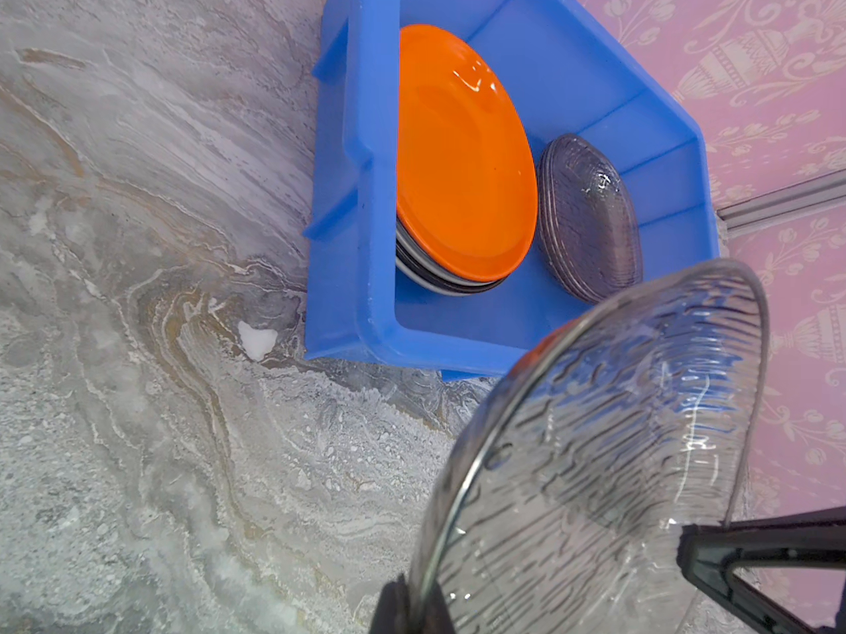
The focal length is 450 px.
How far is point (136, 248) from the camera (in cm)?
21.1
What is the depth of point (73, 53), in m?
0.205
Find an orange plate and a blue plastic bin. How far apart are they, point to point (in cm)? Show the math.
Orange plate: pixel (465, 163), depth ≈ 30.0 cm
Blue plastic bin: pixel (575, 83), depth ≈ 35.2 cm
Gap across the image ≈ 12.2 cm
Depth gap = 35.2 - 30.0 = 5.2 cm
Straight-line distance = √(gap across the image² + depth gap²) = √(12.2² + 5.2²) = 13.3 cm
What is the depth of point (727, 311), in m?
0.135
